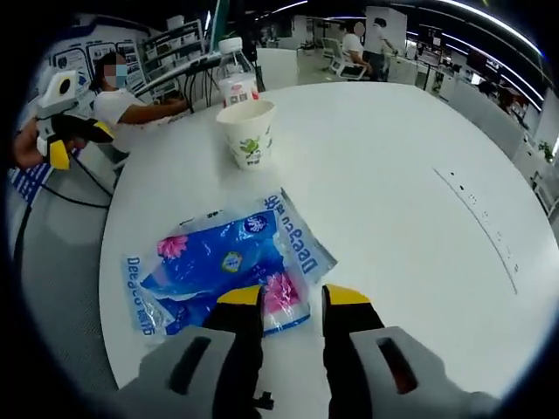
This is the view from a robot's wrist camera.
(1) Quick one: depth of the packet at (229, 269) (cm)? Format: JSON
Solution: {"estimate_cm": 13.8}
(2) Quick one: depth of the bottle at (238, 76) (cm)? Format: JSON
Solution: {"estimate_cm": 19.4}
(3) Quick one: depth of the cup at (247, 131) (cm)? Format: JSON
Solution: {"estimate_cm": 19.2}
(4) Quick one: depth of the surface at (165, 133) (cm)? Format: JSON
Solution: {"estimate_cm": 37.4}
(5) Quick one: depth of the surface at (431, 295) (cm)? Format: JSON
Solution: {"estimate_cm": 12.8}
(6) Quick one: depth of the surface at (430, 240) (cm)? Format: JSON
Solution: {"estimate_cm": 16.6}
